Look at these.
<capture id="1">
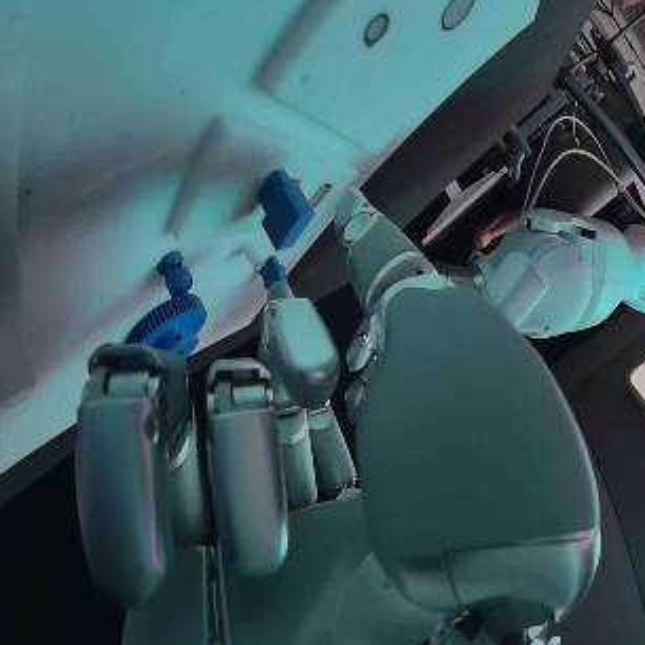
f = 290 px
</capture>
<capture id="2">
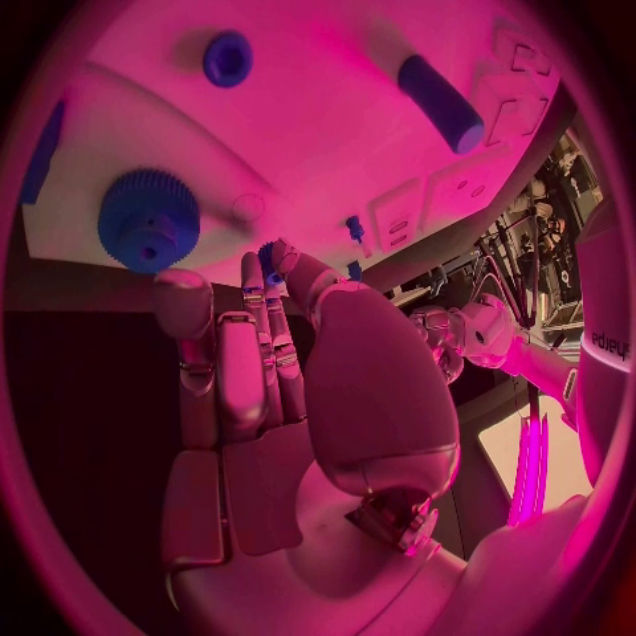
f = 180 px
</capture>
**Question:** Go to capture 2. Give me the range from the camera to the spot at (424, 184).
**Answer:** The camera is 5.1 inches from the spot at (424, 184).

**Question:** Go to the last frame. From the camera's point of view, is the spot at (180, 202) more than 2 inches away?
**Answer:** yes

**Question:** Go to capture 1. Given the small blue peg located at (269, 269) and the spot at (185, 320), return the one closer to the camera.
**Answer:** The spot at (185, 320) is the nearer one.

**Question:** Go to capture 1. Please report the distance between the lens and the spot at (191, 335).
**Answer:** 7.2 inches from the camera.

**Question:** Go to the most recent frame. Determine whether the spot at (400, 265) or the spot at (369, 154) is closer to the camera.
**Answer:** The nearer one is the spot at (369, 154).

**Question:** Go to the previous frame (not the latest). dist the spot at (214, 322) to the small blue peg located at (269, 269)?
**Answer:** I'd say 3.1 inches.

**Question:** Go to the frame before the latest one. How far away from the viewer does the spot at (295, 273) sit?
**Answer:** About 12.8 inches.

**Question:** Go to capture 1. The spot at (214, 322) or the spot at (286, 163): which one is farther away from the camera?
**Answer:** The spot at (214, 322), I'd say.

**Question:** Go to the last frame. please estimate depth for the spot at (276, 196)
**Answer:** Maybe 4.1 inches.

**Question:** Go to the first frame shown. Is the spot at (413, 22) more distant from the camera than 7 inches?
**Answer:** no

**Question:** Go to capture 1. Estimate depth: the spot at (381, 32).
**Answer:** That's 3.5 inches.

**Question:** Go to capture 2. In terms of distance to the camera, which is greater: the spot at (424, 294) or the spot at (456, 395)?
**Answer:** My answer is the spot at (456, 395).

